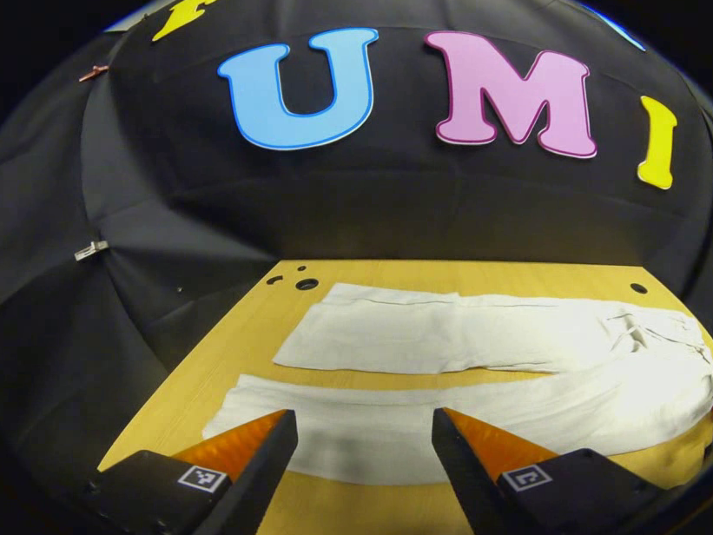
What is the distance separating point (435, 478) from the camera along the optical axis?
0.584 feet

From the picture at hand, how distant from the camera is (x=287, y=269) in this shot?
2.257 feet

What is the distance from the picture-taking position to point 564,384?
0.25 m

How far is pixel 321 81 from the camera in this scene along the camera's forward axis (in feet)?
1.23

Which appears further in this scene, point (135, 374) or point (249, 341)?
point (135, 374)

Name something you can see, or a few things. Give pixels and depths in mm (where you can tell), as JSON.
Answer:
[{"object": "wooden worktop", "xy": [365, 527]}, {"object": "white trousers", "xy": [513, 414], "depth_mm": 231}]

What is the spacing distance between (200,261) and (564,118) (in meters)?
0.91

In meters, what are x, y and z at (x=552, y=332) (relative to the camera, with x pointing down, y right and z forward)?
(0.109, 0.309, 0.346)

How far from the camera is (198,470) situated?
0.06m

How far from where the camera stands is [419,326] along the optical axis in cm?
41.8

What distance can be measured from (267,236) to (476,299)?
1.603ft

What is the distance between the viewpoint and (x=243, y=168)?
51.4 cm

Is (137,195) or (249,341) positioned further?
(137,195)

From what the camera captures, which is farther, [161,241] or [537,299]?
[161,241]

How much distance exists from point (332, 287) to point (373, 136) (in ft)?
1.14

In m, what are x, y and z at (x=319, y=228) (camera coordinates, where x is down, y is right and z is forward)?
(-0.098, -0.083, 0.609)

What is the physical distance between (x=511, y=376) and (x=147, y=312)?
2.758 ft

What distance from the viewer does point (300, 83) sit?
0.38 meters
